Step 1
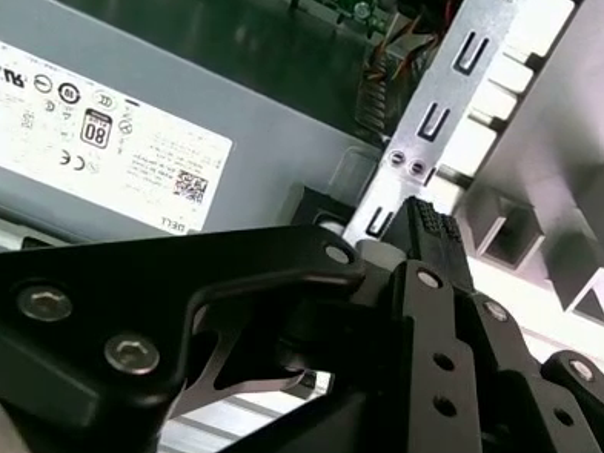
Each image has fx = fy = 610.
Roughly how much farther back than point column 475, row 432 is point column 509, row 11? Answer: Approx. 3.3 inches.
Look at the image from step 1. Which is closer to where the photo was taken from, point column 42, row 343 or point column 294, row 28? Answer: Point column 42, row 343.
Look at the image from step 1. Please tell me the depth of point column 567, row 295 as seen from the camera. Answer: Approx. 13.9 inches.
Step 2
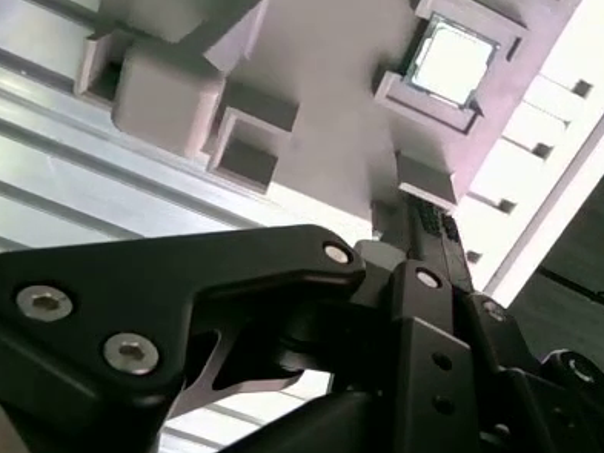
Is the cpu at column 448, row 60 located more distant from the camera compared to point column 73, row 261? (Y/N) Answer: Y.
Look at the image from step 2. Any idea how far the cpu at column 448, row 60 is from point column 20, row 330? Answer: Approx. 10.8 inches.
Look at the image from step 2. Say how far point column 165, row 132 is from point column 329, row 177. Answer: Approx. 6.5 inches.
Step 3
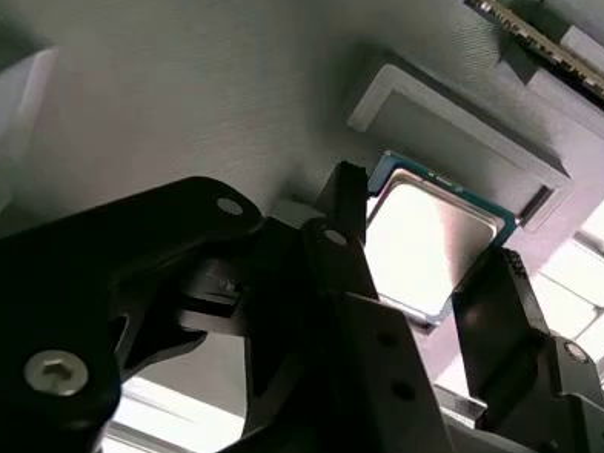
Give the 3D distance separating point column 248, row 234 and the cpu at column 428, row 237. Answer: Approx. 2.1 inches.
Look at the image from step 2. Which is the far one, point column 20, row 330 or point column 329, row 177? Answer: Point column 329, row 177.
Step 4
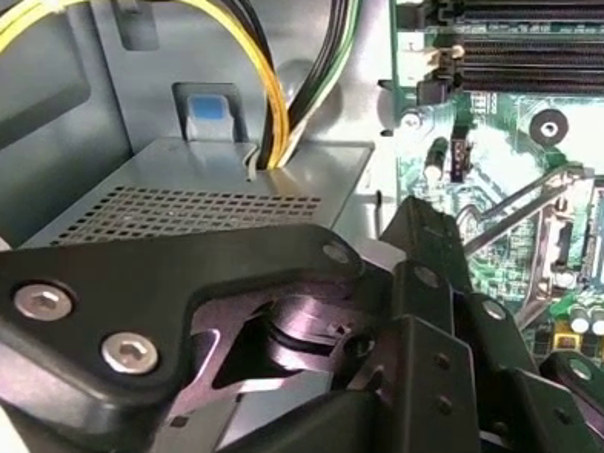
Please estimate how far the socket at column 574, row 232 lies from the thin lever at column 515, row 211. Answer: Approx. 0.8 inches.
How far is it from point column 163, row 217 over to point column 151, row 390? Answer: Approx. 4.8 inches.
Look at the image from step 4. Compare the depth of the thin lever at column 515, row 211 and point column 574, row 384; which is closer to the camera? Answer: Point column 574, row 384.
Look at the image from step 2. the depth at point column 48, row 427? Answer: Approx. 2.9 inches.
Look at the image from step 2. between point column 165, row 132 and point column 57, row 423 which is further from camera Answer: Point column 165, row 132.
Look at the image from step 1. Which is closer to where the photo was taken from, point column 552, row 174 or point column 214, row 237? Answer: Point column 214, row 237.
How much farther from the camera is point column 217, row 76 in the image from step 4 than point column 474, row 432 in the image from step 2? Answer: 5.7 inches.
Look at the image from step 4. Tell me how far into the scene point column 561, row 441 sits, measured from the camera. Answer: Approx. 3.2 inches.
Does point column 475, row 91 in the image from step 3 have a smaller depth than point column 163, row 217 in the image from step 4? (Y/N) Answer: Y.
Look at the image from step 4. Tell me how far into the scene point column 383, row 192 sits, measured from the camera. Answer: Approx. 8.8 inches.
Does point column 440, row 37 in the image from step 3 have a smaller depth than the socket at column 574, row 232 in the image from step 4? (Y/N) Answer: Y.
